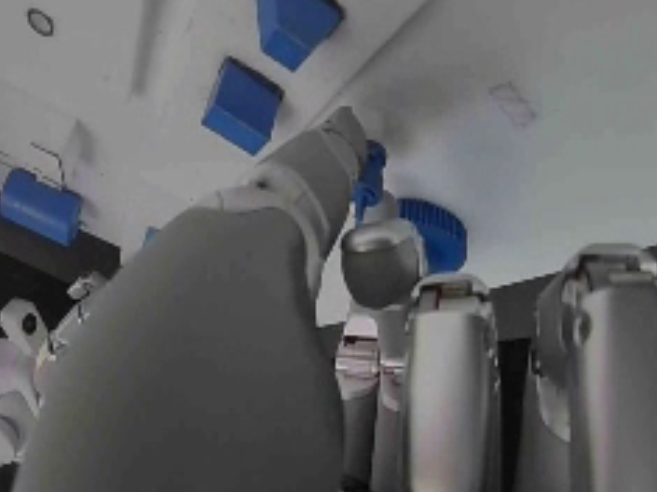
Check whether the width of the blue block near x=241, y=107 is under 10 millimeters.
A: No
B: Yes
A
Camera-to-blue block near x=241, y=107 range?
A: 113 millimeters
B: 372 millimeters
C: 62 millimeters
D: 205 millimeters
A
